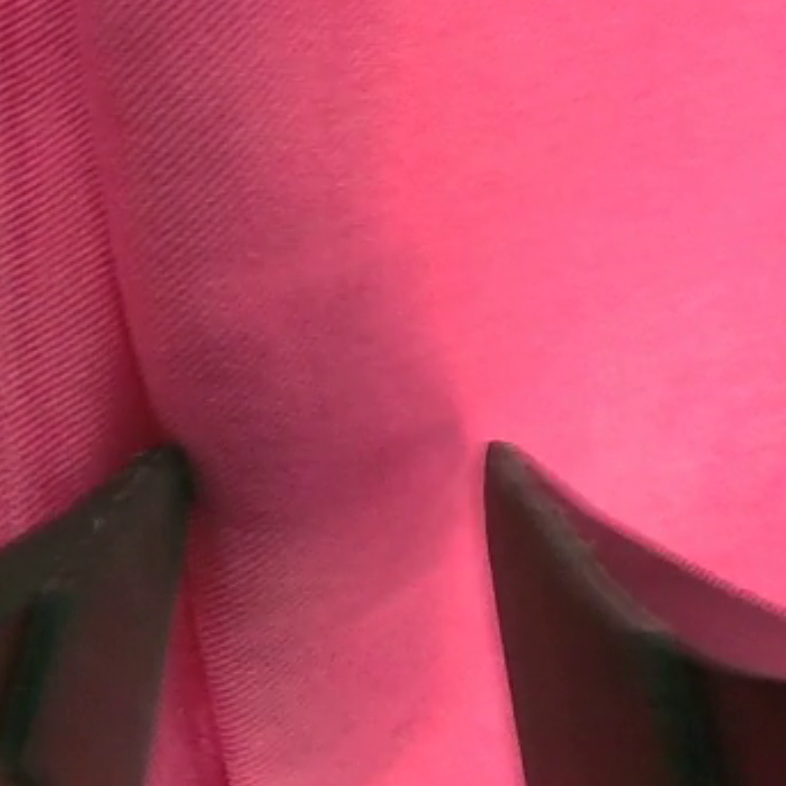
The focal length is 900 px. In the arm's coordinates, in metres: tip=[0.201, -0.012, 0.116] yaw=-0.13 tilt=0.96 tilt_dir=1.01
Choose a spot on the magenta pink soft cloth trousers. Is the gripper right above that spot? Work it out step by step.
Magenta pink soft cloth trousers: at (328, 145)
Going straight down, the gripper lands at: (329, 467)
Error right in the image ~ -0.010 m
Error up in the image ~ 0.050 m
Image right, in the arm's axes = (cos(yaw), sin(yaw)) = (cos(-0.13), sin(-0.13)) = (0.992, -0.130)
Image up, in the arm's axes = (-sin(yaw), cos(yaw)) = (0.130, 0.992)
Move = error right * image right + error up * image up = -0.010 * (0.992, -0.130) + 0.050 * (0.130, 0.992) = (-0.003, 0.051) m
Target = tip + move = (0.201, -0.012) + (-0.003, 0.051) = (0.198, 0.039) m
Distance to move = sqrt((-0.003)**2 + 0.051**2) = 0.051 m
Lined up (within 0.02 m)? 0.051 >= 0.02, so no
